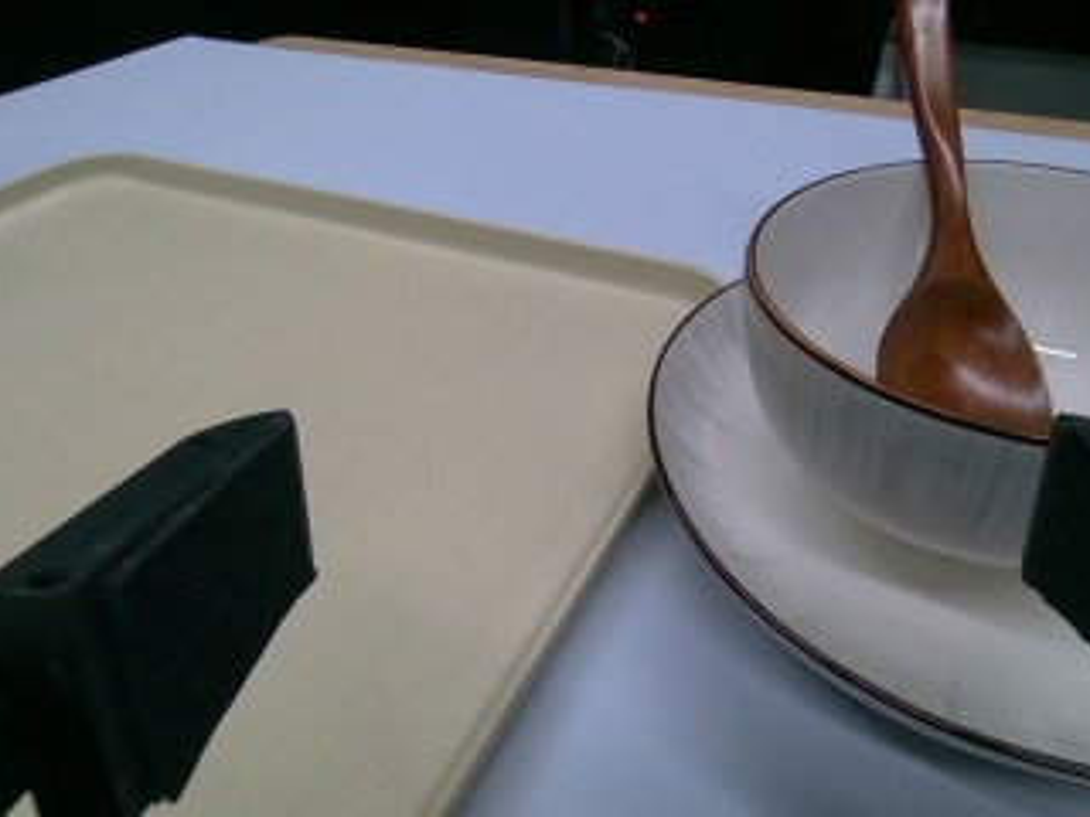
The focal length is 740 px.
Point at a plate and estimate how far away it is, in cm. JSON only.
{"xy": [928, 631], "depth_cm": 16.2}
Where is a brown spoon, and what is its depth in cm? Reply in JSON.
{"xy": [958, 362], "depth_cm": 17.4}
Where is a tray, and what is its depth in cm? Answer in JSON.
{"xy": [141, 297], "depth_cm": 30.2}
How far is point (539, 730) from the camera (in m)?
0.157
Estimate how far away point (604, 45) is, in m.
1.837
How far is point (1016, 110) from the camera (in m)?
1.459
